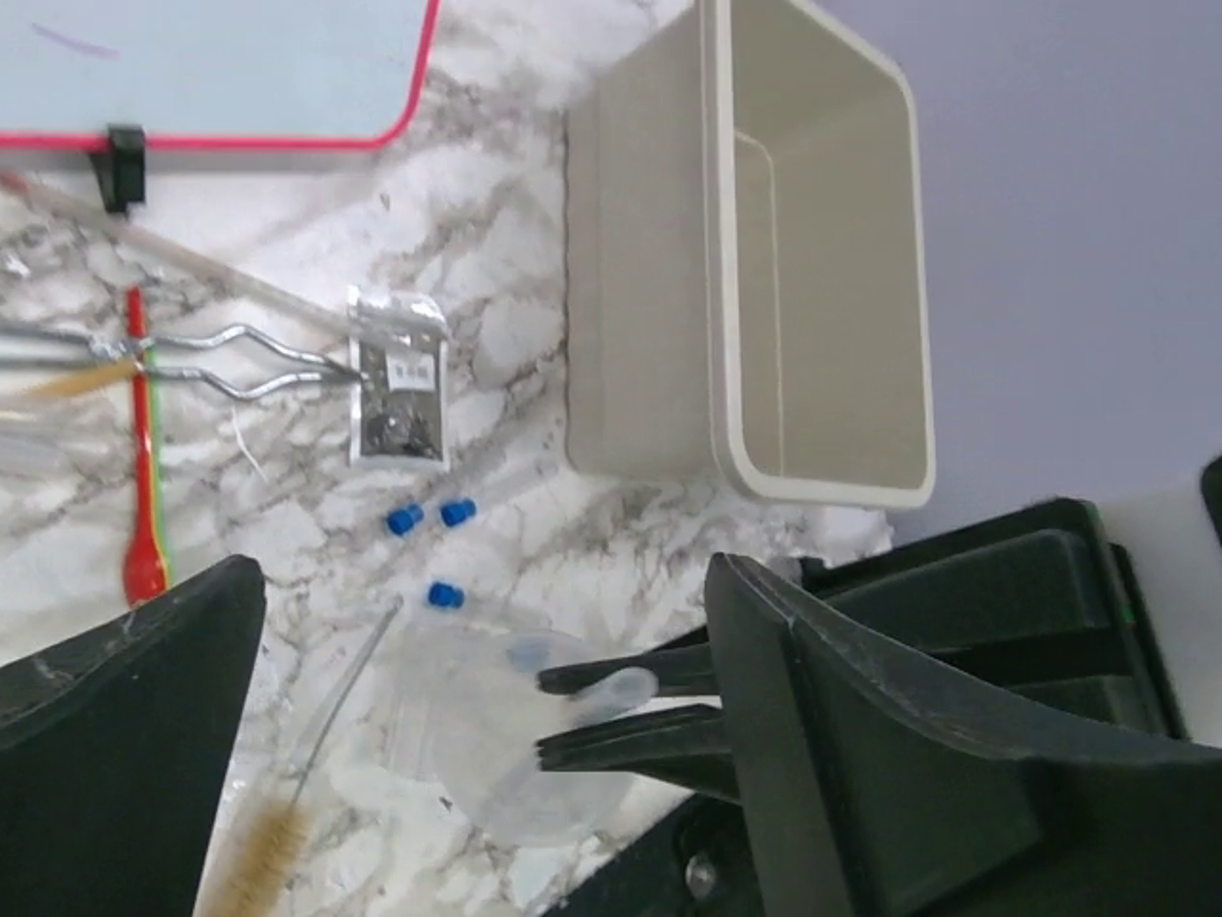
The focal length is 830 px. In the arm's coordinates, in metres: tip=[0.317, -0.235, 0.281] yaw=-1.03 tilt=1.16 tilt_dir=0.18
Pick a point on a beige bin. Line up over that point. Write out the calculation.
Beige bin: at (648, 287)
Going straight down, the gripper lands at: (118, 590)
Offset right in the image ~ 0.236 m
Offset up in the image ~ 0.165 m
Image right, in the arm's axes = (cos(yaw), sin(yaw)) = (cos(-1.03), sin(-1.03)) = (0.515, -0.857)
Image up, in the arm's axes = (-sin(yaw), cos(yaw)) = (0.857, 0.515)
Move = offset right * image right + offset up * image up = 0.236 * (0.515, -0.857) + 0.165 * (0.857, 0.515) = (0.263, -0.117) m
Target = tip + move = (0.317, -0.235) + (0.263, -0.117) = (0.580, -0.352) m
Length of the move = sqrt(0.263**2 + (-0.117)**2) = 0.288 m
Lined up already (within 0.02 m)? 0.288 >= 0.02, so no
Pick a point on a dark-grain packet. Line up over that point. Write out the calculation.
Dark-grain packet: at (400, 383)
Going straight down, the gripper lands at: (118, 590)
Offset right in the image ~ 0.128 m
Offset up in the image ~ 0.110 m
Image right, in the arm's axes = (cos(yaw), sin(yaw)) = (cos(-1.03), sin(-1.03)) = (0.515, -0.857)
Image up, in the arm's axes = (-sin(yaw), cos(yaw)) = (0.857, 0.515)
Move = offset right * image right + offset up * image up = 0.128 * (0.515, -0.857) + 0.110 * (0.857, 0.515) = (0.160, -0.053) m
Target = tip + move = (0.317, -0.235) + (0.160, -0.053) = (0.477, -0.288) m
Length of the move = sqrt(0.160**2 + (-0.053)**2) = 0.169 m
Lined up already (within 0.02 m)? 0.169 >= 0.02, so no
